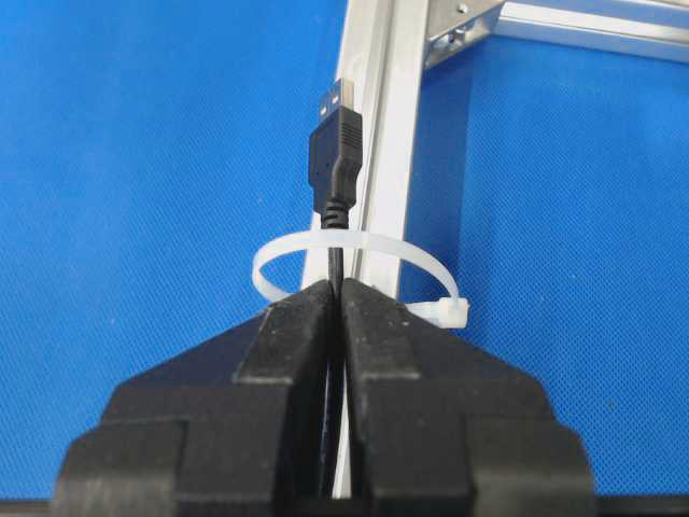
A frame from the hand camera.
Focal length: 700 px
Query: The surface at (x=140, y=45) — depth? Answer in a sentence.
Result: I'd estimate 10.9 in.
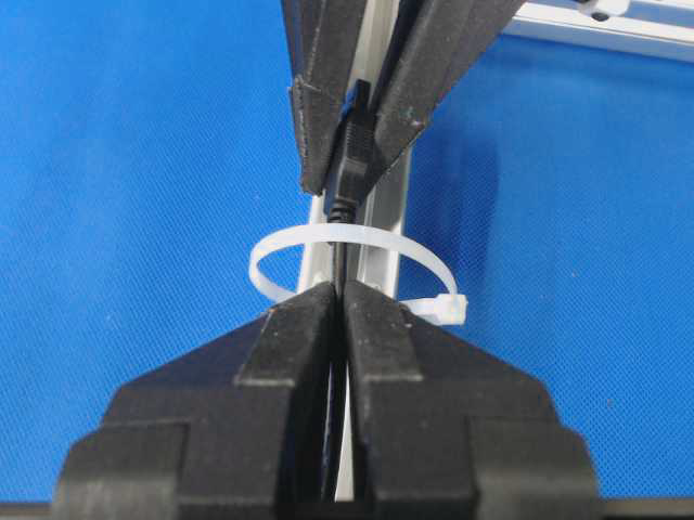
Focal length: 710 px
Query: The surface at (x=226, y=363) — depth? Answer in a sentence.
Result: I'd estimate 3.9 in.
